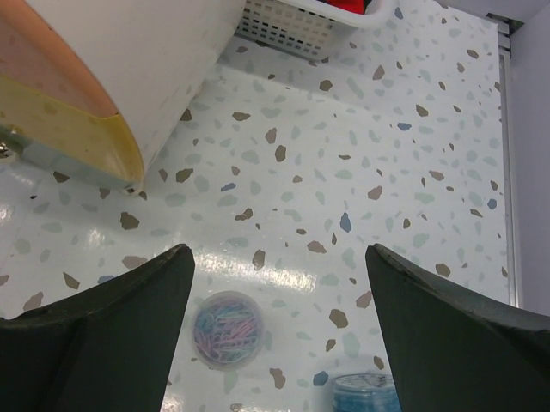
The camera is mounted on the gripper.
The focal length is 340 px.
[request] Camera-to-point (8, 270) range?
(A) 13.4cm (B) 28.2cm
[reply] B
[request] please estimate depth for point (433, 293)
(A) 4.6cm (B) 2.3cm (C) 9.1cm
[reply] C
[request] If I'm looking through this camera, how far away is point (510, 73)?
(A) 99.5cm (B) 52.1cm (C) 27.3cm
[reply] B
